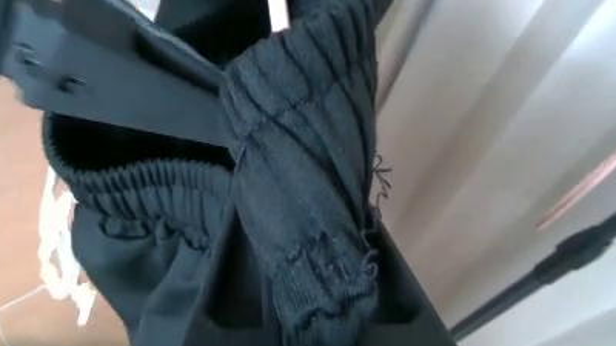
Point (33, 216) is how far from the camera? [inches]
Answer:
48.5 in
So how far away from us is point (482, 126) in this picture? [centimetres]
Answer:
85.2 cm
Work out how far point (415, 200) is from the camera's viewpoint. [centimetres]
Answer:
108.7 cm
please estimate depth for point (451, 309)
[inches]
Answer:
44.2 in
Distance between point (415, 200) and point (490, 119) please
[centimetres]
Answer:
29.9 cm
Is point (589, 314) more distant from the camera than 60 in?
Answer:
No
